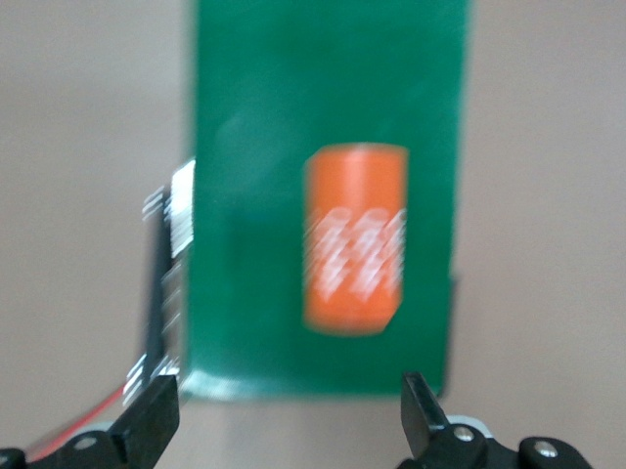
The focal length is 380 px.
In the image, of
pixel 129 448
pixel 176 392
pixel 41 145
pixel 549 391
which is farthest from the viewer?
pixel 549 391

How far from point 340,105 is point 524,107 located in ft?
0.549

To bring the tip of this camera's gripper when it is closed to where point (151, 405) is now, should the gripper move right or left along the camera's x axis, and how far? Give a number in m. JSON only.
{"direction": "left", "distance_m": 0.045}

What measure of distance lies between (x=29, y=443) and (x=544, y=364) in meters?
0.398

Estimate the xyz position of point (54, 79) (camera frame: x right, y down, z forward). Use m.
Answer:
(-0.178, -0.108, 0.255)

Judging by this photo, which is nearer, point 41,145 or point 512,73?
point 41,145

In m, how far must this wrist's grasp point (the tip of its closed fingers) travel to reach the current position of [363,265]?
0.066

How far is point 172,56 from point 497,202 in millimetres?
260

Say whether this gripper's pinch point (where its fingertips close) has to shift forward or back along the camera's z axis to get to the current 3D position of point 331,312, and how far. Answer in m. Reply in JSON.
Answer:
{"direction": "forward", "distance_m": 0.035}

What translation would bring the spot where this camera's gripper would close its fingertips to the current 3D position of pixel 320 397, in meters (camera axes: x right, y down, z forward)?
(0.013, 0.031, 0.058)

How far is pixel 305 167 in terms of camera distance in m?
0.206

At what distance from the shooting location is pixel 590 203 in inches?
11.64

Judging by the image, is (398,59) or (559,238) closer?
(398,59)

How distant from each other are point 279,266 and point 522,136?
0.215m

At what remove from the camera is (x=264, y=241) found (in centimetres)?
20.9

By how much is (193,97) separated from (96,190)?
0.118m

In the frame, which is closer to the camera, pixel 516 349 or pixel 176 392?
pixel 176 392

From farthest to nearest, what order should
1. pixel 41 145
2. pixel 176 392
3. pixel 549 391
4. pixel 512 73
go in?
pixel 549 391, pixel 512 73, pixel 41 145, pixel 176 392

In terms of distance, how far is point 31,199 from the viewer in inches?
10.27

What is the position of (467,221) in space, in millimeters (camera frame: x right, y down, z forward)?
(115, -13, 288)

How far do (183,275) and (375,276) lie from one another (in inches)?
4.09

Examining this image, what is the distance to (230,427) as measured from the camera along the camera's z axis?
0.944 feet

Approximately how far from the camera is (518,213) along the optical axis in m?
0.291

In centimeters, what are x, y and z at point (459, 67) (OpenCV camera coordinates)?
(7.8, -9.4, 20.6)

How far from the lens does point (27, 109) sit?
0.256 m

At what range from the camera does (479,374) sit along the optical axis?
0.300 metres

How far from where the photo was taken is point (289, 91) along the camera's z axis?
0.202 m
